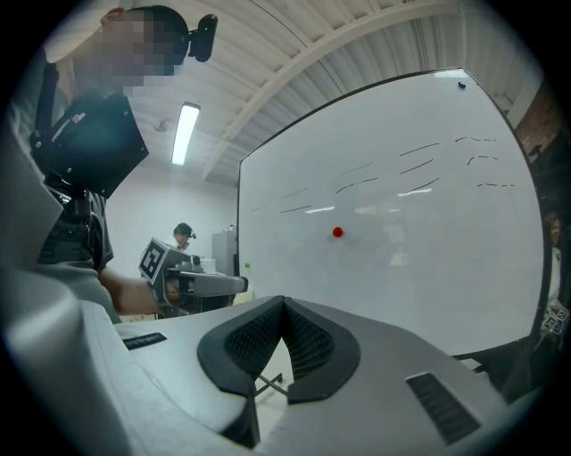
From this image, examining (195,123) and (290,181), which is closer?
(290,181)

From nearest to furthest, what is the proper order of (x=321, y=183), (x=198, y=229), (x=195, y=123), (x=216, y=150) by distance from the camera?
(x=321, y=183) < (x=195, y=123) < (x=216, y=150) < (x=198, y=229)

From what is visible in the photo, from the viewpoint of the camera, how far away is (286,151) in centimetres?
61.8

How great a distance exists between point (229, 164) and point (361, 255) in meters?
3.53

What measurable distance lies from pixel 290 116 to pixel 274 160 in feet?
6.28

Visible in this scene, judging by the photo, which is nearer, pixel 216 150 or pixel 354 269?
pixel 354 269

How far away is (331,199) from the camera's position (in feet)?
1.51

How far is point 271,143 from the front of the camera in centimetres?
69.8

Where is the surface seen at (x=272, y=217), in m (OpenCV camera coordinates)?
(-0.054, -0.043, 0.636)

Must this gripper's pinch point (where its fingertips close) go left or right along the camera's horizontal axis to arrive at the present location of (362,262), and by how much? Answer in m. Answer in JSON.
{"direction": "right", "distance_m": 0.252}

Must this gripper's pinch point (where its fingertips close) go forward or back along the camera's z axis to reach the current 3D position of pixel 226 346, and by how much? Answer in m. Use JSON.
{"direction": "back", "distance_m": 0.048}

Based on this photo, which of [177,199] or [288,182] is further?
[177,199]

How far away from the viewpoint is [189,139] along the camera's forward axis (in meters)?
1.52

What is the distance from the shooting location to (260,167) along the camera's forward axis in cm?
73.3

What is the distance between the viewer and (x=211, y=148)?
2392 millimetres

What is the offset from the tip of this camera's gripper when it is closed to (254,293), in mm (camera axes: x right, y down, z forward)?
(-150, 308, 569)

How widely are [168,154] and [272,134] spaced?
2.34m

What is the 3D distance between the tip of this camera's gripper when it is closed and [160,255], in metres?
0.19

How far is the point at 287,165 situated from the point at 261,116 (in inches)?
78.39

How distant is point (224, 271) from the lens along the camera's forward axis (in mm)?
2627

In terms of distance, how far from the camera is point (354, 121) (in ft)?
1.35

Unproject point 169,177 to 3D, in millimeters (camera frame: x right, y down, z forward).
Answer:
(-2687, -1161, 2518)

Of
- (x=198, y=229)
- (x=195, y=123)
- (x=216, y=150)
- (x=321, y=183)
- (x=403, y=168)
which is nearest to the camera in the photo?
(x=403, y=168)

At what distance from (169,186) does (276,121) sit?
2.72 metres

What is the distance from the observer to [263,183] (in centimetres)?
70.3

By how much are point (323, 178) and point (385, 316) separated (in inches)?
20.39

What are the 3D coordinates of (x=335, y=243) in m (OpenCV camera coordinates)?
(0.174, 0.058, 0.441)
